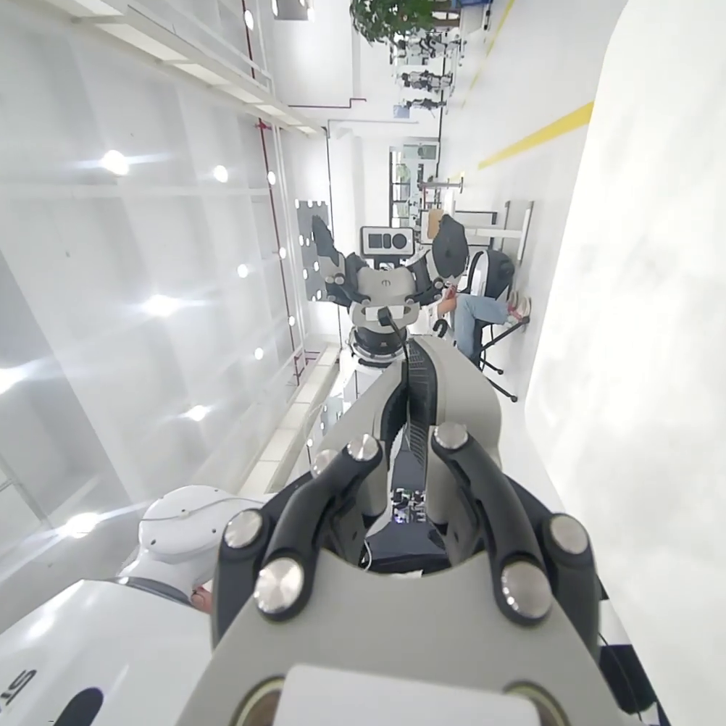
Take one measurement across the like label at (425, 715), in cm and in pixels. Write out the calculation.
Real size ~ 3.5 cm
Edges: (276, 715), (538, 715)
Size in pixels = 538 - 276 = 262 px
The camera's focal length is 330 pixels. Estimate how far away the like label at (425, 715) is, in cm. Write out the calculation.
Depth = focal length * real size / size in pixels = 330 * 3.5 / 262 = 4.4 cm
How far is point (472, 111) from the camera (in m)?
4.723
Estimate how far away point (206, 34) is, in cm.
439.6
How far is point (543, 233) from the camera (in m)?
2.193
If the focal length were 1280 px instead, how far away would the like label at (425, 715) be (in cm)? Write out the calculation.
Depth = focal length * real size / size in pixels = 1280 * 3.5 / 262 = 17.1 cm
